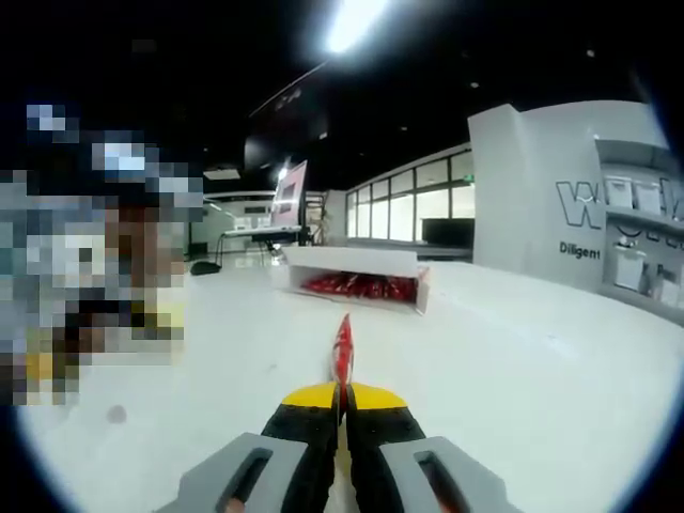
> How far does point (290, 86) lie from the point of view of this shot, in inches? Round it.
approximately 26 inches
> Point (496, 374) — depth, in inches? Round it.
approximately 6 inches
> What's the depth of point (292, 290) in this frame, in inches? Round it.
approximately 17 inches
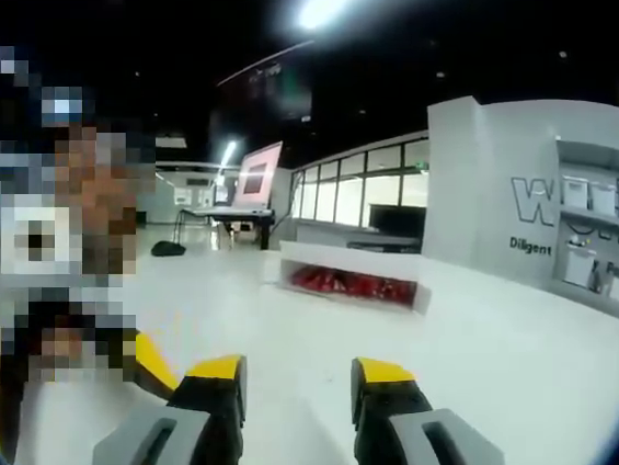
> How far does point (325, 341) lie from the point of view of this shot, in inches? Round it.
approximately 9 inches
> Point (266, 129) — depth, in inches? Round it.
approximately 29 inches
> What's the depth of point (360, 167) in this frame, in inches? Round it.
approximately 171 inches
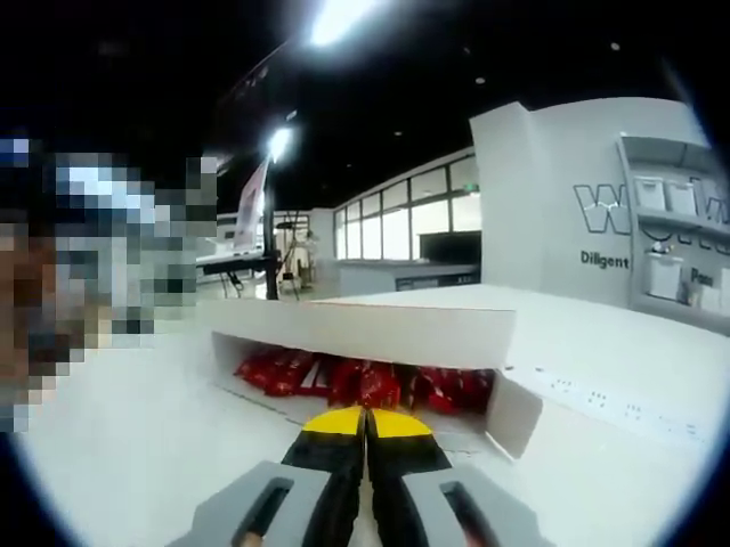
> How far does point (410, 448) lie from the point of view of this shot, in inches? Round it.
approximately 3 inches
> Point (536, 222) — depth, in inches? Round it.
approximately 68 inches
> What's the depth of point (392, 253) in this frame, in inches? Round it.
approximately 179 inches
